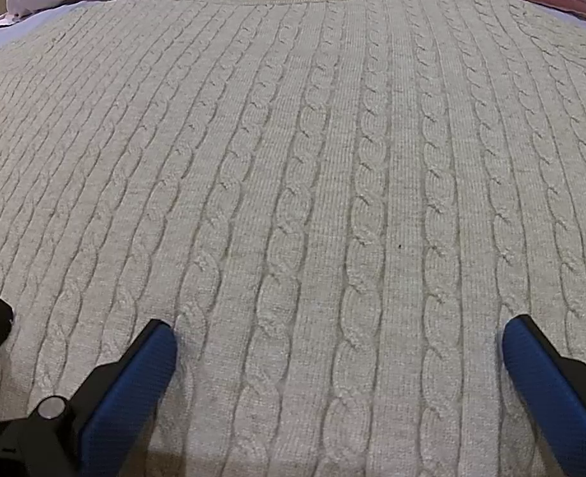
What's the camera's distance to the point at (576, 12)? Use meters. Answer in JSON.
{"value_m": 0.265}
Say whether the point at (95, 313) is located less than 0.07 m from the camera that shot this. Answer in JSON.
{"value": false}
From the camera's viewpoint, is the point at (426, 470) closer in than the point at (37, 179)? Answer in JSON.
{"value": true}
